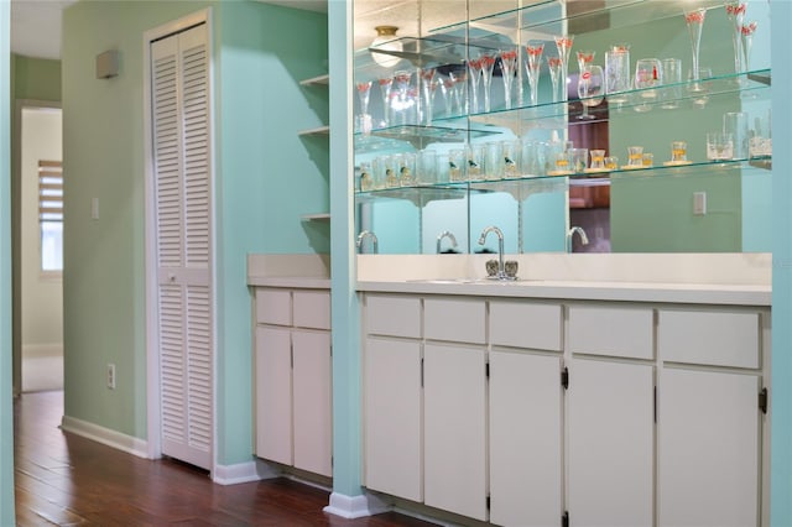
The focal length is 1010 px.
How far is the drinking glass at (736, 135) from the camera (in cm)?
317.8
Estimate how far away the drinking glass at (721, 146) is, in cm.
322.7
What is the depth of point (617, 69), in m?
3.46
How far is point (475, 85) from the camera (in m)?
3.93
